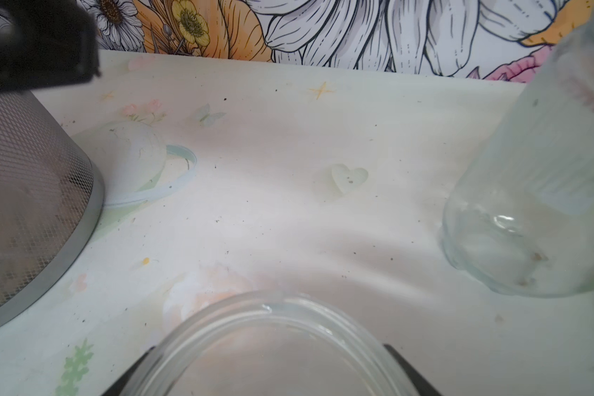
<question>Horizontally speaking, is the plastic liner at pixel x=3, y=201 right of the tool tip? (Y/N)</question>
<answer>N</answer>
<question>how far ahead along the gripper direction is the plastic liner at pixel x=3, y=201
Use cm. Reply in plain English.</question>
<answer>About 9.3 cm.</answer>
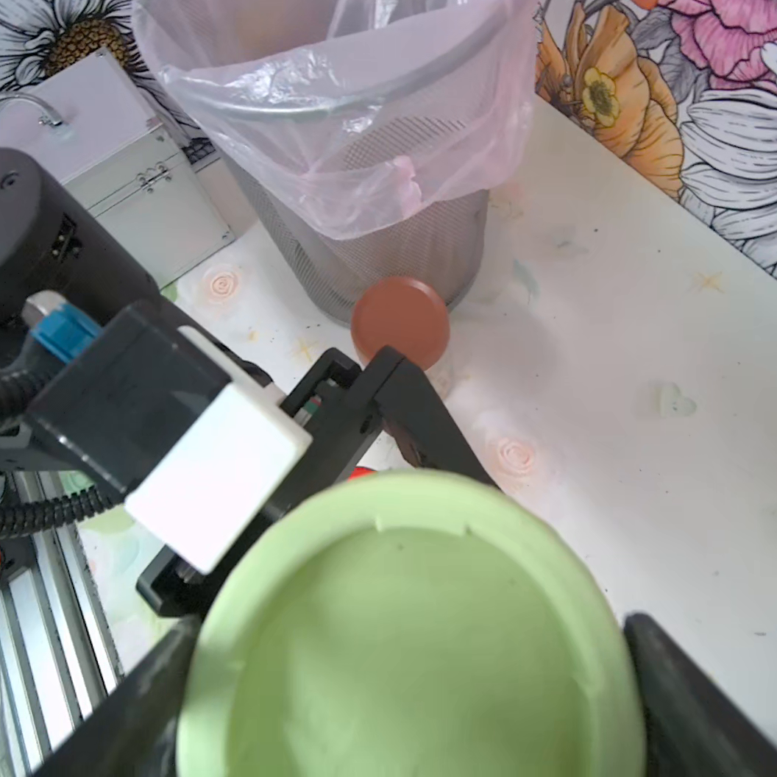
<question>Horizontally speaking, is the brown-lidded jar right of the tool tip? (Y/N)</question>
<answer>N</answer>
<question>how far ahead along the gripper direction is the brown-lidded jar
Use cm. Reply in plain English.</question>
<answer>About 31.4 cm.</answer>
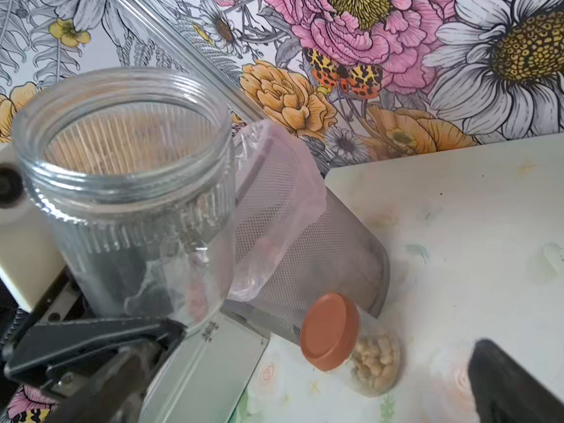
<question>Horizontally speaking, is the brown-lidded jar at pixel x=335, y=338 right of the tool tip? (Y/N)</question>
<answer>Y</answer>
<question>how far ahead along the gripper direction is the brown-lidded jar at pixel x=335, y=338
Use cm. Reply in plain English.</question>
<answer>About 18.9 cm.</answer>
